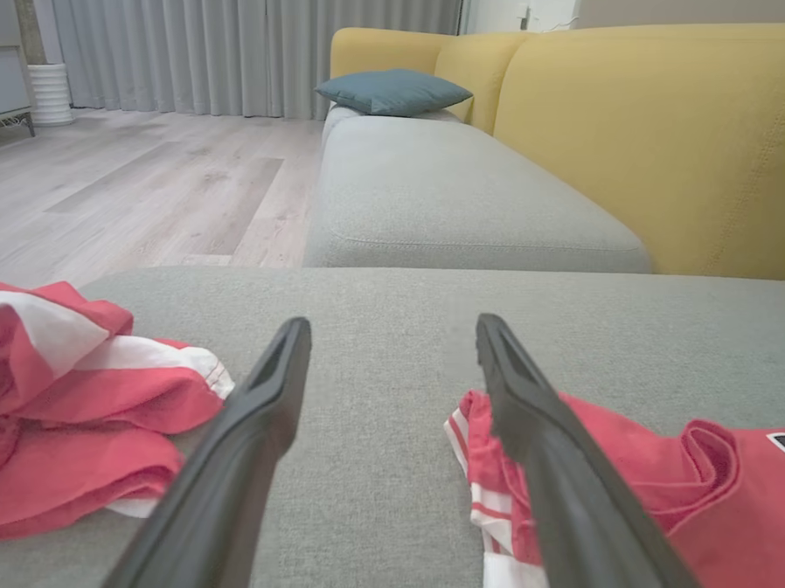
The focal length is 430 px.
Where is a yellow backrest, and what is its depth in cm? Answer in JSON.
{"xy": [742, 132], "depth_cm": 58.6}
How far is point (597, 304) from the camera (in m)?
0.411
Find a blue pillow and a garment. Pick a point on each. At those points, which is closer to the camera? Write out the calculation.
Blue pillow: pixel (385, 93), depth ≈ 159.9 cm
Garment: pixel (8, 407), depth ≈ 19.7 cm
Compare the depths: 19.7 < 159.9
Closer: garment
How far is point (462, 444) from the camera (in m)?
0.239
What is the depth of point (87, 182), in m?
1.785
